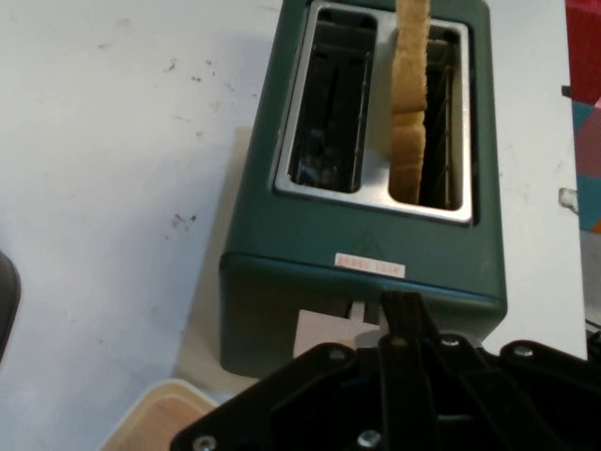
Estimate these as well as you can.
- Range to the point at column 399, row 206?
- 26.0 centimetres
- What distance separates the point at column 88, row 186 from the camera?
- 43.7 centimetres
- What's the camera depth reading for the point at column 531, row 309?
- 41.6 centimetres
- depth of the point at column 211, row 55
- 52.5 centimetres
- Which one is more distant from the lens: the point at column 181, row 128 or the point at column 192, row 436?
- the point at column 181, row 128
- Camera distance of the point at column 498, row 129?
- 51.0 centimetres
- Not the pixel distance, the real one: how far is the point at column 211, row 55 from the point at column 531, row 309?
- 34.9 centimetres
